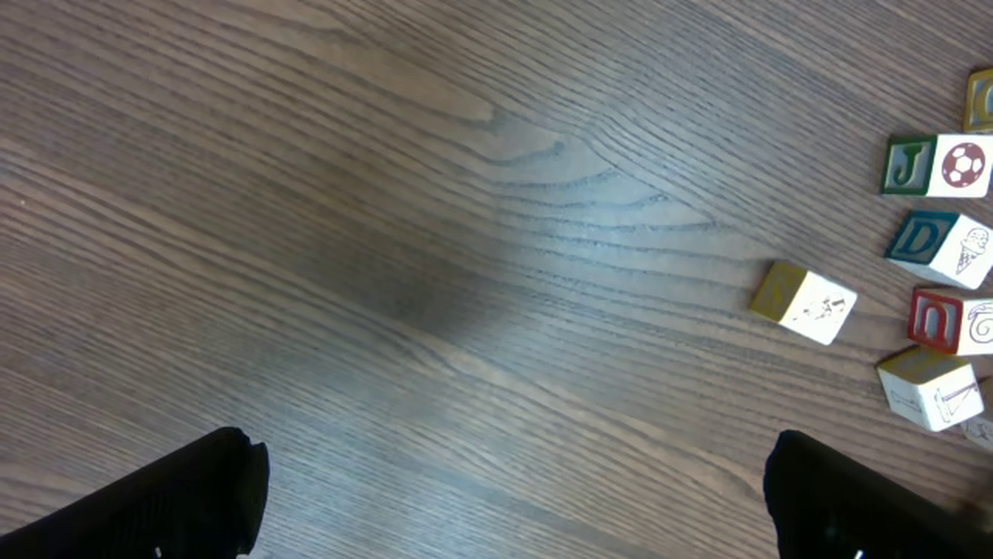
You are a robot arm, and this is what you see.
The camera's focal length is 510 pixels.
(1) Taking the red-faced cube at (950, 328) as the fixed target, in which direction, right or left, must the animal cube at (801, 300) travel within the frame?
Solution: Right.
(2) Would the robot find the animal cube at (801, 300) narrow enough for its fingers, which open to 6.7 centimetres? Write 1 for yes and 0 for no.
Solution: 1
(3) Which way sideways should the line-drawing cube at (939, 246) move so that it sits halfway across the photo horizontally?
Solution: Left.
